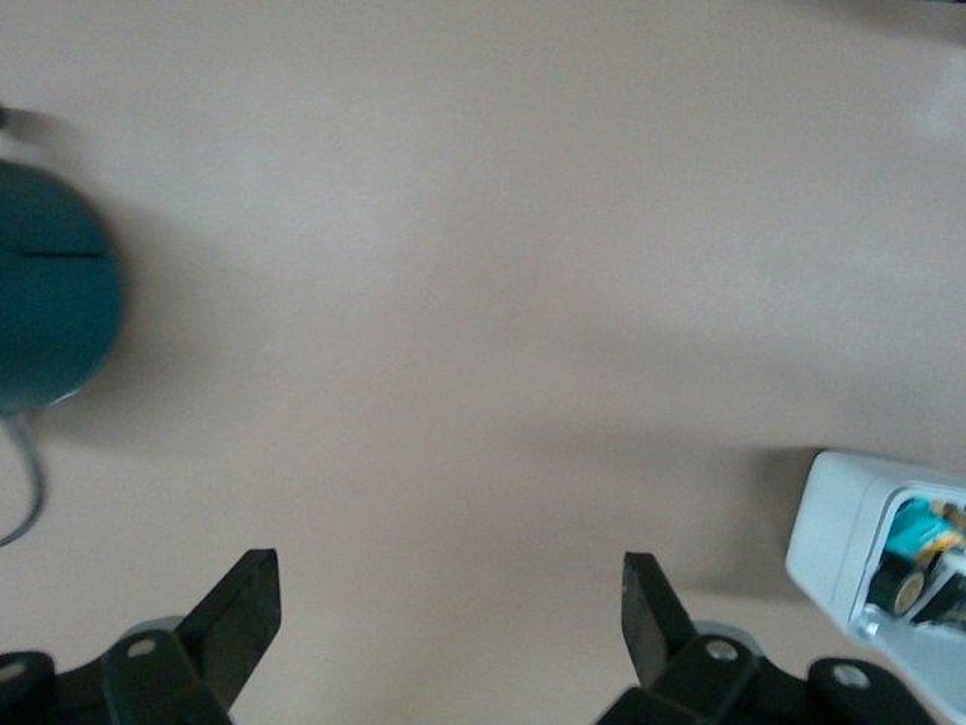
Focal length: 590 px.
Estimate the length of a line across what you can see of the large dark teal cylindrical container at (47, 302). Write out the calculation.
Actual size ≈ 19.3 cm
Opposite edges: (61, 183), (61, 399)
Size in the image = 399 − 183 = 216 px
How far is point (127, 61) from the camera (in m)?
0.52
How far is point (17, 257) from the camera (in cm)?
42.6
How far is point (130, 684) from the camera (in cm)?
9.5
